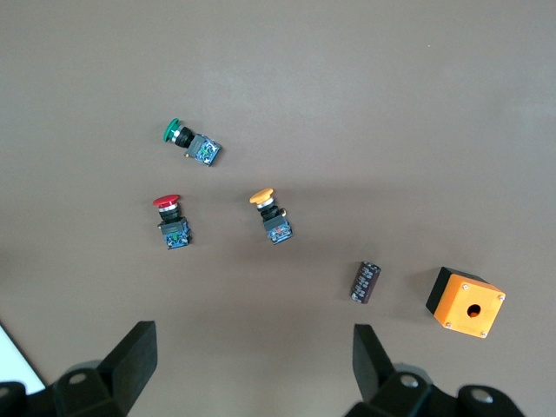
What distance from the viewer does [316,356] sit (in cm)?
57.9

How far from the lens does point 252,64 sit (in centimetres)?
48.0

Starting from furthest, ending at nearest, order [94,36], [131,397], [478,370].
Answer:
[478,370] → [94,36] → [131,397]

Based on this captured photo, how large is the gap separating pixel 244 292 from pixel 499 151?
1.488ft

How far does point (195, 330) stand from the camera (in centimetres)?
56.6

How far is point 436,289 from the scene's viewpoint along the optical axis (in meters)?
0.545

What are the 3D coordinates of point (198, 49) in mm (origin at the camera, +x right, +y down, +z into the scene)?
(-116, -228, 475)

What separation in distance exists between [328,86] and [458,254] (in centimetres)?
33.8

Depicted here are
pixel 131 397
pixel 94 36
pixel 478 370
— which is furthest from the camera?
pixel 478 370

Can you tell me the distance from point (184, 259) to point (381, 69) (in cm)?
41.5

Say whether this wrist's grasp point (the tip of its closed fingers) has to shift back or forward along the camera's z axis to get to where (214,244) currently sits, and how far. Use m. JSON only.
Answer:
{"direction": "forward", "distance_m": 0.371}

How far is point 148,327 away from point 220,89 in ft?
1.349

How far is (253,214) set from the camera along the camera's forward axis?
20.67 inches

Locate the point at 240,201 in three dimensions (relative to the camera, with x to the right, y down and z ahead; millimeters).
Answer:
(-62, -12, 521)

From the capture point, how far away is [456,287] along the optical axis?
1.633 feet

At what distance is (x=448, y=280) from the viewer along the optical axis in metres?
0.519

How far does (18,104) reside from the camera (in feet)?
1.602

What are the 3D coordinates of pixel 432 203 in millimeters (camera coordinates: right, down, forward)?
(238, -10, 523)

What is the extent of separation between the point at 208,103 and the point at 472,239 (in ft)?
1.515

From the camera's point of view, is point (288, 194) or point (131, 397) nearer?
point (131, 397)

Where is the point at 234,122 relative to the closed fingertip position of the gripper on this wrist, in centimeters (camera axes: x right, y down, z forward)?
(-5.7, -18.9, 33.2)

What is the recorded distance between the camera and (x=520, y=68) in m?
0.483

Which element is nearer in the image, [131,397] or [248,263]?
[131,397]

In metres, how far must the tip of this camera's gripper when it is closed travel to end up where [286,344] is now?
0.444

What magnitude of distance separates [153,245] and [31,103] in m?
0.271

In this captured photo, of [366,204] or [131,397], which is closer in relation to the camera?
[131,397]

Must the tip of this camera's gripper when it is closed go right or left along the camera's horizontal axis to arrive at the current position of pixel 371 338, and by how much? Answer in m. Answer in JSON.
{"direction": "right", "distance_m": 0.046}
